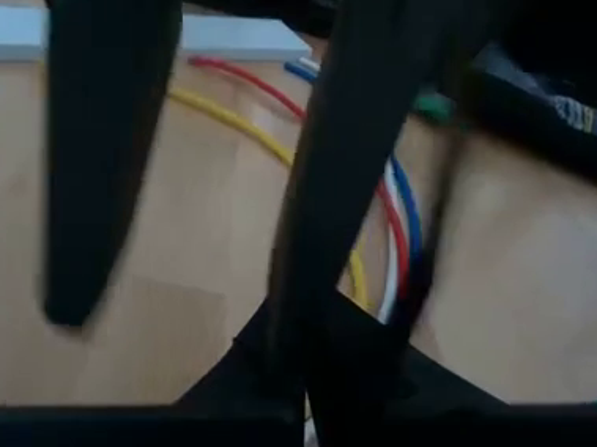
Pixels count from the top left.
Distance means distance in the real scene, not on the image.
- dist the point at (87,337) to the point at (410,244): 153 millimeters.
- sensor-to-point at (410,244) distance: 251 millimeters.
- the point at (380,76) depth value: 59 millimeters.
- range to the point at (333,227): 66 millimeters.
